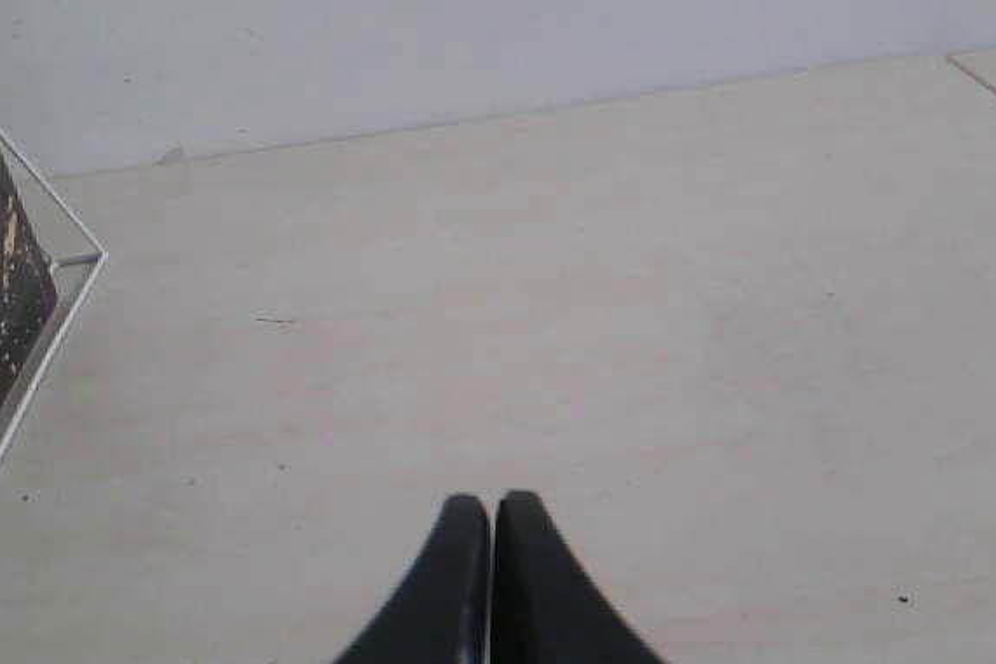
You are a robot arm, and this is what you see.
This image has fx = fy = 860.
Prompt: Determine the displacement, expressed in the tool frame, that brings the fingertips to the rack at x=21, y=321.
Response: Left: 24.8 cm, then down: 8.5 cm, then forward: 33.3 cm

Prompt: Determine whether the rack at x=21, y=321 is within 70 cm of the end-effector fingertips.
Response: Yes

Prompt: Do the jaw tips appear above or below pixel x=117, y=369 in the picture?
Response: Below

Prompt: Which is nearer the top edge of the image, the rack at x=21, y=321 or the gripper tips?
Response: The rack at x=21, y=321

